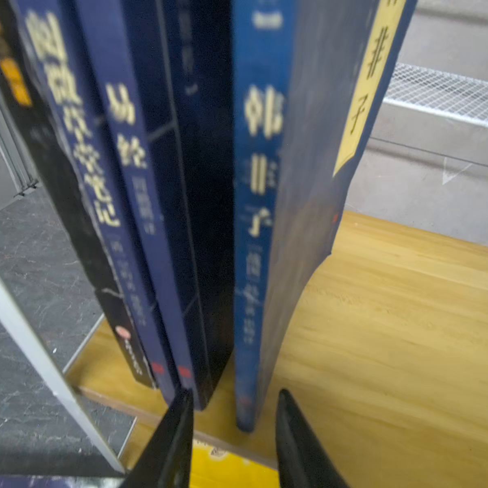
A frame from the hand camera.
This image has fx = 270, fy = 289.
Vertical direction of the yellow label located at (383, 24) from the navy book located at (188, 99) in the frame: up
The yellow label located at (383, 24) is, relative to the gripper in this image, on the right.
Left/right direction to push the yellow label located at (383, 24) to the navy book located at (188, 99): left.
